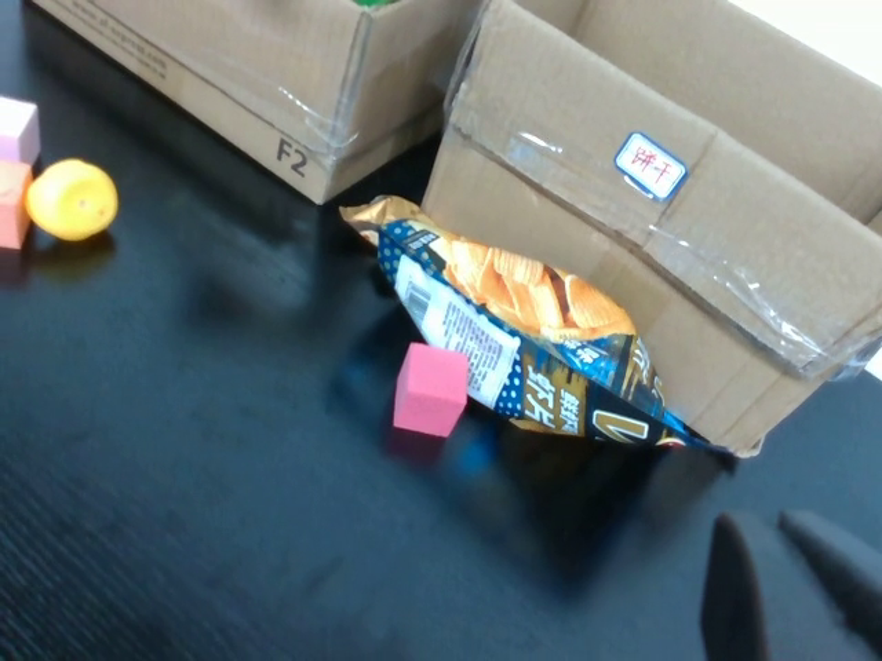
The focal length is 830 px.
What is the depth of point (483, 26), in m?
0.503
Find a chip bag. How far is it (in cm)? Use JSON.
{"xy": [558, 358], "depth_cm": 46.1}
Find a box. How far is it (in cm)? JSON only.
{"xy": [669, 152], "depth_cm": 47.9}
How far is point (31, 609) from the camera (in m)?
0.374
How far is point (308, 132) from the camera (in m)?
0.574
